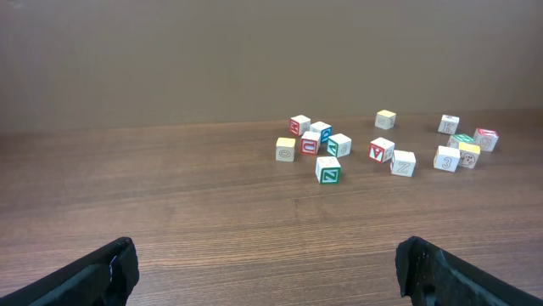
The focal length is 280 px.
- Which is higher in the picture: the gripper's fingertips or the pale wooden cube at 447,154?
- The pale wooden cube at 447,154
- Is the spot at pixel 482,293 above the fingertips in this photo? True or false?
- False
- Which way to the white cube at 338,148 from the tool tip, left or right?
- Right
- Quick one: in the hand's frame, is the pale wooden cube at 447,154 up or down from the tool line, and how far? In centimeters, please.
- Down 12.1 centimeters
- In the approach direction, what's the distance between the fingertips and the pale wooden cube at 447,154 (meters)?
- 0.322 meters
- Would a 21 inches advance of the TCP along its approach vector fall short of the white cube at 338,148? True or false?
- False
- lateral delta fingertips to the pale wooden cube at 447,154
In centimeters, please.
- Right 28.1 centimeters
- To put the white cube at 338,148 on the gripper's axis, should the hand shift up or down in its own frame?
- Down
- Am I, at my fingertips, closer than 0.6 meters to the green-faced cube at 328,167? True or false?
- True
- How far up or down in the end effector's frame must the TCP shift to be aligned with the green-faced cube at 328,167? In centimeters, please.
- Down 12.4 centimeters
